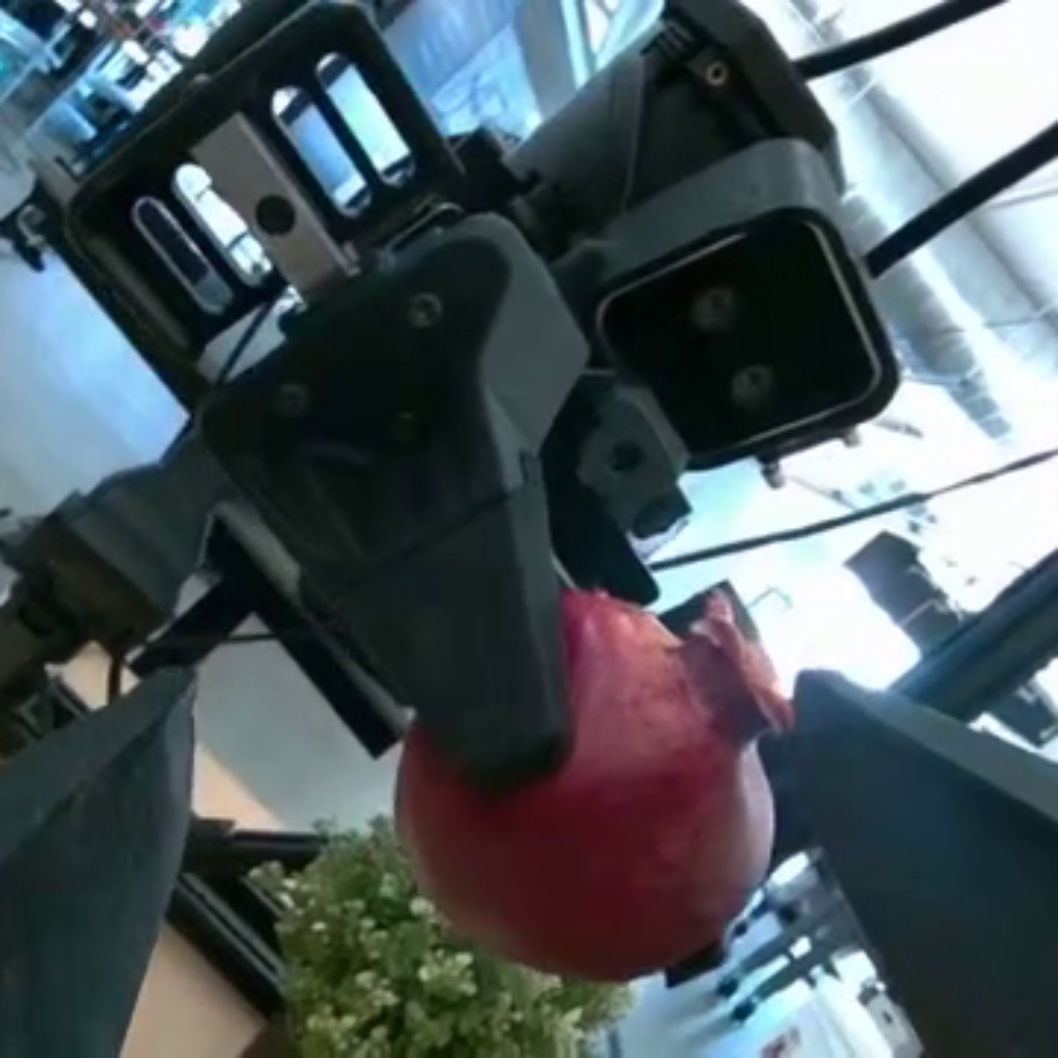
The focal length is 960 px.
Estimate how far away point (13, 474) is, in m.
2.668
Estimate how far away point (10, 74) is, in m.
4.587
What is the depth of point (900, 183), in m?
3.714
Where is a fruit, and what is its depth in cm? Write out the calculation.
Location: (586, 794)
Edges: (589, 977), (598, 589)
Apparent size = √((598 - 589)² + (977 - 589)²) = 388 px
Real size ≈ 4.7 cm
Distance from the camera = focal length · real size / apparent size = 960 · 4.7 / 388 = 11.6 cm
